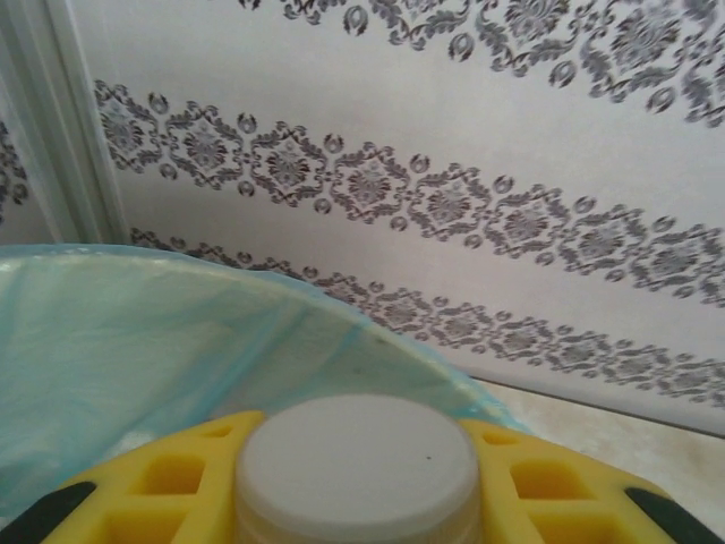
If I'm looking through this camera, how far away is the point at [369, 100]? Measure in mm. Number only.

276

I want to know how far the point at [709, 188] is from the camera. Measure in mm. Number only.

289

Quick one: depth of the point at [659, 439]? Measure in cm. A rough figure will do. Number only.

47

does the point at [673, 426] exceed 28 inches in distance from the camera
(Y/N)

N.

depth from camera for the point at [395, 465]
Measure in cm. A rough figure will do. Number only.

7

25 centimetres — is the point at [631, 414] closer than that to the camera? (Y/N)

N.

